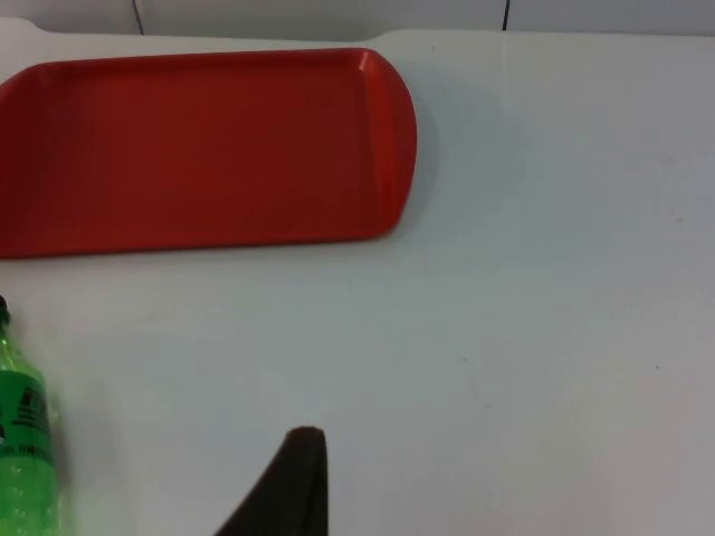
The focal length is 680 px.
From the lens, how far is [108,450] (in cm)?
42.5

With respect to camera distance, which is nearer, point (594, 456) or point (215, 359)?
point (594, 456)

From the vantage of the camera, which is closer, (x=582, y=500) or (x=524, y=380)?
(x=582, y=500)

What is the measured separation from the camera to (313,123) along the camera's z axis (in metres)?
0.624

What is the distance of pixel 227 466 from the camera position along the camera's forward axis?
416 millimetres

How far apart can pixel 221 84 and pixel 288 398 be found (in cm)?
36.0

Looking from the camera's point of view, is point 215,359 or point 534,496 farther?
point 215,359

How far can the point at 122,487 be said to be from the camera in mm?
410

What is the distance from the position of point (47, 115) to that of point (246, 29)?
233 millimetres

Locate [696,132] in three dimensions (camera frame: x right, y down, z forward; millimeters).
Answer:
(299, -137, 605)

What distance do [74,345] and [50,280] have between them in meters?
0.068

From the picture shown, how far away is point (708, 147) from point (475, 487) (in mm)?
382

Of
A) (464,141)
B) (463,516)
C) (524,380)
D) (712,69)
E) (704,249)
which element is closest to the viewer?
(463,516)

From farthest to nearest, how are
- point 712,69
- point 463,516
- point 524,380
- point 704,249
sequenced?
point 712,69, point 704,249, point 524,380, point 463,516

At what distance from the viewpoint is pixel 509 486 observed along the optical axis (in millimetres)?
403

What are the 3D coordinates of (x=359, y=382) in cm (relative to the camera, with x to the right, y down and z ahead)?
(0.2, 6.3, 45.1)

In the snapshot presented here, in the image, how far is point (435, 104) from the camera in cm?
64.1

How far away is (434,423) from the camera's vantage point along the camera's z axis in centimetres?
43.0

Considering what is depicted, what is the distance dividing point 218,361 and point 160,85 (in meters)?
0.334

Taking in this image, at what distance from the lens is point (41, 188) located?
1.890 feet

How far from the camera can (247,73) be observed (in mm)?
677

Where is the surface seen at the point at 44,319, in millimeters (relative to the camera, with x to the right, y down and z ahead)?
(-223, 23, 491)

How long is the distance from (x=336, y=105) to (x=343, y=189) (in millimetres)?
116
